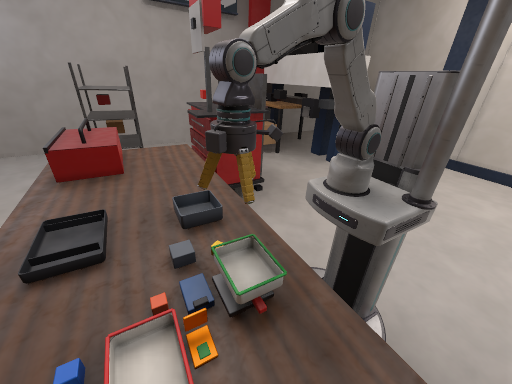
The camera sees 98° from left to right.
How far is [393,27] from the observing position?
418.0 cm

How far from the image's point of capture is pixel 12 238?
0.596m

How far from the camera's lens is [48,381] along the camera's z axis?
32.7cm

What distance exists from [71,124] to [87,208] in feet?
13.272

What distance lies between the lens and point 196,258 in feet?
1.832

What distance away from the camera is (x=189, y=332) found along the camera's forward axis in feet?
1.303

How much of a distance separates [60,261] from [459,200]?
12.333 feet

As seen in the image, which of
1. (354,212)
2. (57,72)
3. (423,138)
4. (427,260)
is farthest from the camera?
(57,72)

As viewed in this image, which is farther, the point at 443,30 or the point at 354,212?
the point at 443,30

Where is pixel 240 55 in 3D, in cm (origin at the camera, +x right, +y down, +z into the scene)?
(-2.4, -21.2, 34.5)

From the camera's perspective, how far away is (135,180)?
94.8cm

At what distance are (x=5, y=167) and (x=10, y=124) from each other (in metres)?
0.730

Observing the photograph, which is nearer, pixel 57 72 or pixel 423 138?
pixel 423 138

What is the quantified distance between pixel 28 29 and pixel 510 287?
5923 millimetres

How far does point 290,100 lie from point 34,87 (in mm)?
4118

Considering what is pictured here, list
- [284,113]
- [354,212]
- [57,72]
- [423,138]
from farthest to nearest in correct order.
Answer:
[284,113], [57,72], [423,138], [354,212]

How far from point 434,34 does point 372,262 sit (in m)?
4.692

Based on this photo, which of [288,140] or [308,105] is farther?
[288,140]

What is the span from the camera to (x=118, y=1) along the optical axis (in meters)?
3.365

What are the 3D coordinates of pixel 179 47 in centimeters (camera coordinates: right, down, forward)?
(-136.9, -258.5, 397.8)

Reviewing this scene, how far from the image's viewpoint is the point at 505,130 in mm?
3191

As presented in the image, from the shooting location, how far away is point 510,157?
319.9 centimetres

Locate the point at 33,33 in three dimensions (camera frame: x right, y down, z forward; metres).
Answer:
(-3.092, -2.203, 3.090)
